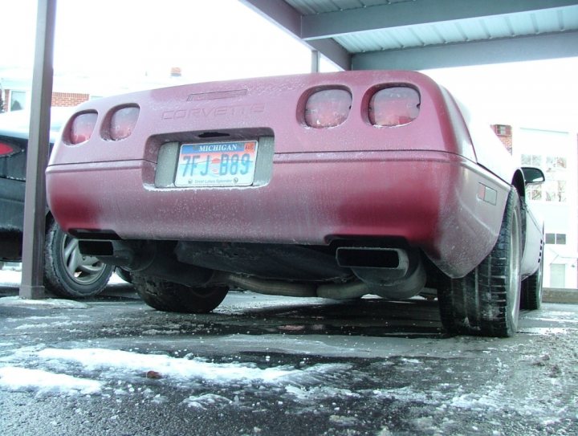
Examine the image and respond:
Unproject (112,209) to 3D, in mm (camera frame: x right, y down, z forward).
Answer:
(-772, -39, 2537)

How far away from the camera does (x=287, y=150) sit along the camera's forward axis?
7.27ft

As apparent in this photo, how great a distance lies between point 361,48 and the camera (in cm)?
799

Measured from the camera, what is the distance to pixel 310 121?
228 cm

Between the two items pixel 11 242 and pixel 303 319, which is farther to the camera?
pixel 11 242

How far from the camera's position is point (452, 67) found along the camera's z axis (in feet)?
25.3

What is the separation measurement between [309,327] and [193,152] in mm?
1275

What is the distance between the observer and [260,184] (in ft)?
7.44

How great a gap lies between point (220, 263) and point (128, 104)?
0.88 m

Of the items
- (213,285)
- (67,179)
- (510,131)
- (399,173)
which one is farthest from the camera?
(510,131)

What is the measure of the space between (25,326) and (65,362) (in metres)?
1.13

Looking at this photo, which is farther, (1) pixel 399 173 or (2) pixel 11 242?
(2) pixel 11 242

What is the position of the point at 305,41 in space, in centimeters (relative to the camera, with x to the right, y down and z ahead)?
(21, -221, 724)

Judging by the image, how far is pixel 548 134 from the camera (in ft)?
70.6

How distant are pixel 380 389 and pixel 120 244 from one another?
5.20 feet

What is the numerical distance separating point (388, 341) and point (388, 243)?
0.68 metres

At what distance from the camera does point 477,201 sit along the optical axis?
7.47ft

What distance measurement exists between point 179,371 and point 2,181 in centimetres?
336

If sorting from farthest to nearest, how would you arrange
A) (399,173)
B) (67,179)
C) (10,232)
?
(10,232) > (67,179) > (399,173)

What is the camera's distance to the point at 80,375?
1.77 metres

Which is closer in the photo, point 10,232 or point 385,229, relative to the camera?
point 385,229

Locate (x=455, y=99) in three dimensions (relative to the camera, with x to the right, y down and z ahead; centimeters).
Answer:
(65, -46, 225)

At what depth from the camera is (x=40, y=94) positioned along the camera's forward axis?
4570 mm
